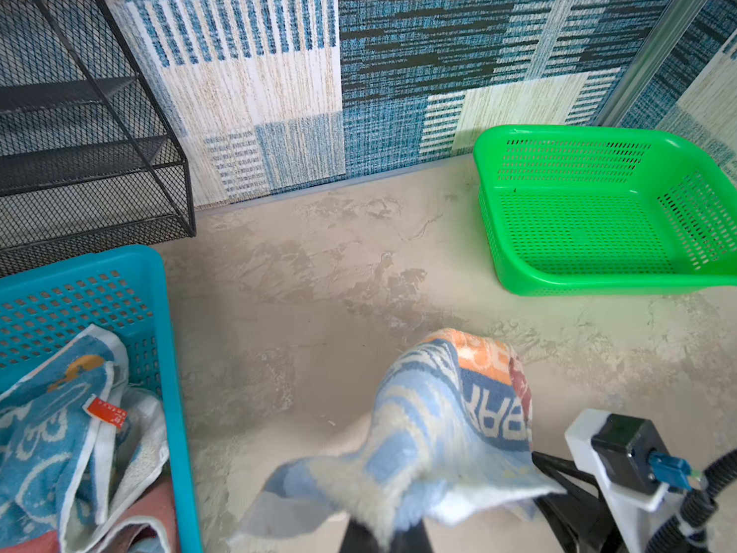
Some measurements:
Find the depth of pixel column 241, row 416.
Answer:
38.8 cm.
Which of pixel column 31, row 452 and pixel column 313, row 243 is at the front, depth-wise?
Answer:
Pixel column 31, row 452 is nearer the lens.
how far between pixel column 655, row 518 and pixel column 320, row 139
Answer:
Approximately 53.6 cm.
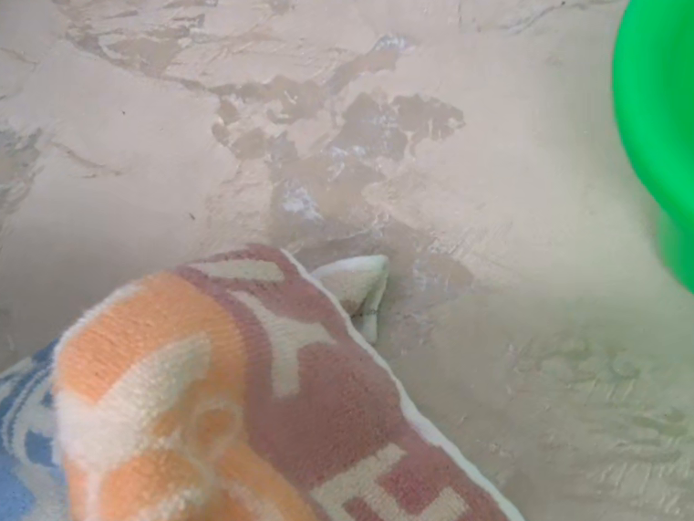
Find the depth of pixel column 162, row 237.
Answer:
31.0 cm.
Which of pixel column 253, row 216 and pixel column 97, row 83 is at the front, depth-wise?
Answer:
Pixel column 253, row 216 is nearer the lens.
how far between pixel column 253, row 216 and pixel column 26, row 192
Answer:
Approximately 11.9 cm.
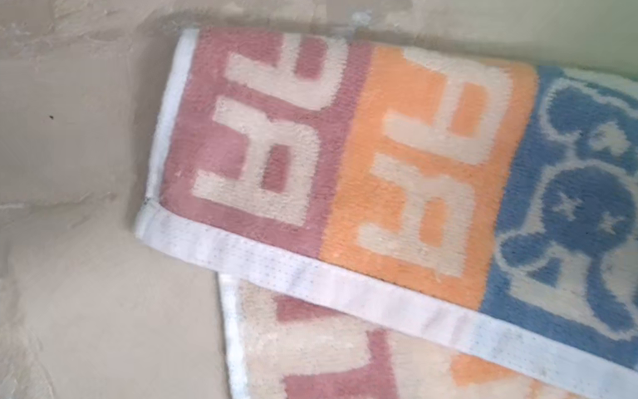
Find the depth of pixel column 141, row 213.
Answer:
19.8 cm.
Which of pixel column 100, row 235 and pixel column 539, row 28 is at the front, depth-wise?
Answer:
Pixel column 100, row 235 is nearer the lens.
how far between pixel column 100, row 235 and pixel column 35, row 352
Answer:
Approximately 4.4 cm.
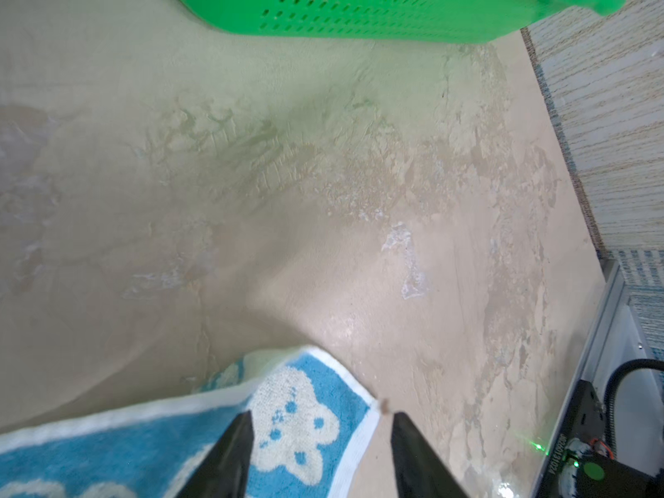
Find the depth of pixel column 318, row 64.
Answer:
18.4 cm.
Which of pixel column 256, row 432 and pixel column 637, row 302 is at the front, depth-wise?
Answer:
Pixel column 256, row 432 is nearer the lens.
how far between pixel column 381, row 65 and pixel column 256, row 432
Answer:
Approximately 24.9 cm.
